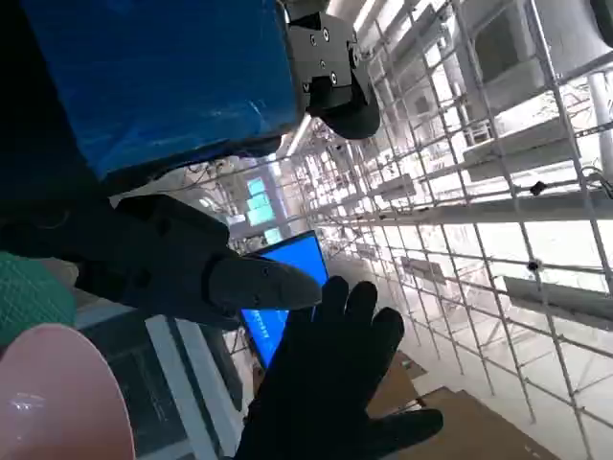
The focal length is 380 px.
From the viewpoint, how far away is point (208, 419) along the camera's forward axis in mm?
1058

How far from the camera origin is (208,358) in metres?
1.05

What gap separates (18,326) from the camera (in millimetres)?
430

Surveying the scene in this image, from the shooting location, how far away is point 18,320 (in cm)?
43.4

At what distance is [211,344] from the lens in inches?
44.18

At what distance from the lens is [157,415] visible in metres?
1.22

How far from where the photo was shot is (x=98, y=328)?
118.0cm

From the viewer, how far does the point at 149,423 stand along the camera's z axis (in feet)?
4.01

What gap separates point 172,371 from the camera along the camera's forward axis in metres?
1.03
